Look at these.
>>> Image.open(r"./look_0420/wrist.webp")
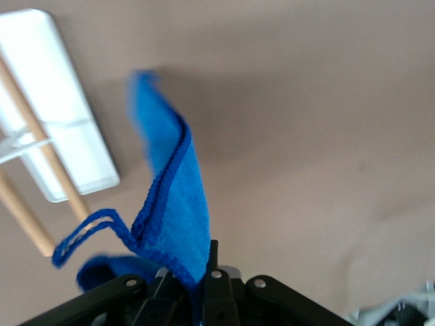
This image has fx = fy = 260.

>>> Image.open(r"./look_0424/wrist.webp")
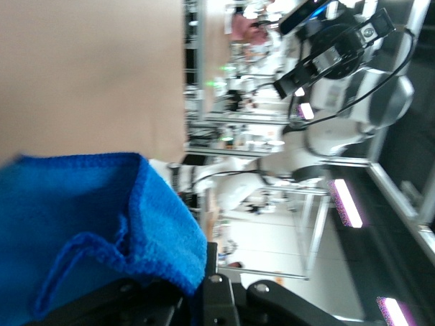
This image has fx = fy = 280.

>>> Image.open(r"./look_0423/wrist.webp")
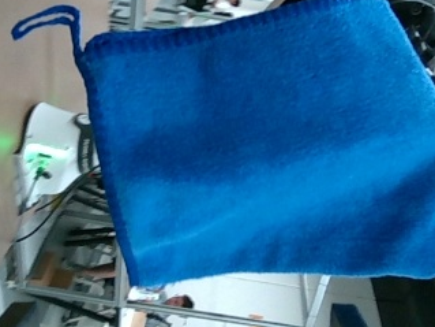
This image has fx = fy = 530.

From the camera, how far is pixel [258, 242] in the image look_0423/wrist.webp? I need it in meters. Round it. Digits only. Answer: 0.28
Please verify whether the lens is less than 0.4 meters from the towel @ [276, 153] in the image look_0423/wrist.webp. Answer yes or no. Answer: Yes.
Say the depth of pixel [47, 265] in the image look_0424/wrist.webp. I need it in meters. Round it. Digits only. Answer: 0.17
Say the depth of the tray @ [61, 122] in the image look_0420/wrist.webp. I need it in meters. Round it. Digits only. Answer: 0.35
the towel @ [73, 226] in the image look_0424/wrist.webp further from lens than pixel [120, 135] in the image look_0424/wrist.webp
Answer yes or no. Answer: No.
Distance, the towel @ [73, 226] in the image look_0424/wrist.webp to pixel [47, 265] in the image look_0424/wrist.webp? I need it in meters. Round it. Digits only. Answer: 0.03
